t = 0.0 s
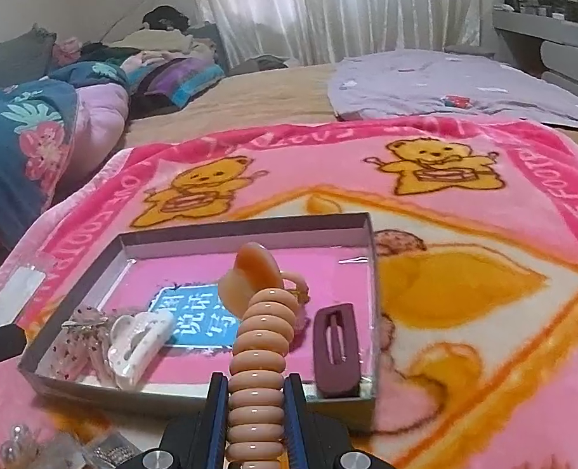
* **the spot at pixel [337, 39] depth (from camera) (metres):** 2.4
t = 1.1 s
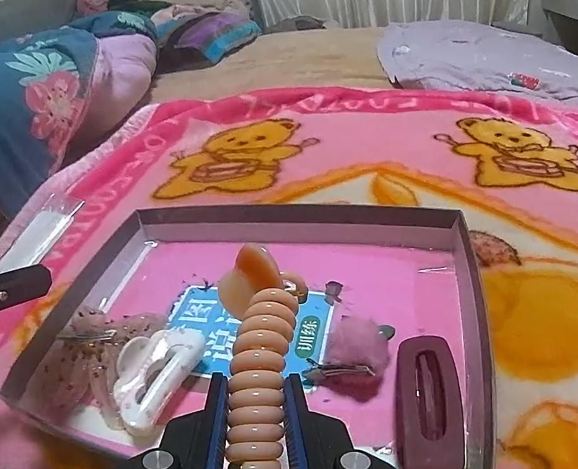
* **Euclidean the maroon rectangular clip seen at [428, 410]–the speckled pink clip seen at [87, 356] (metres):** 0.2
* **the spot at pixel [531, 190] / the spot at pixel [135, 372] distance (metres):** 0.4
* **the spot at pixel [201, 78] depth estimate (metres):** 1.0
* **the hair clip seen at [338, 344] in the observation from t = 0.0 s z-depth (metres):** 0.3
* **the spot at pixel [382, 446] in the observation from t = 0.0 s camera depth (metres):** 0.2
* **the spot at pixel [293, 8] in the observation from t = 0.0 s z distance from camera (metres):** 2.4
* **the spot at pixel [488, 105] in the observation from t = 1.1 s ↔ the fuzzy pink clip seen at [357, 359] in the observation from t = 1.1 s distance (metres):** 0.5
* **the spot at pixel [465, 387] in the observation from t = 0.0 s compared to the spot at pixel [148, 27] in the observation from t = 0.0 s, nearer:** spot at pixel [465, 387] in the observation from t = 0.0 s
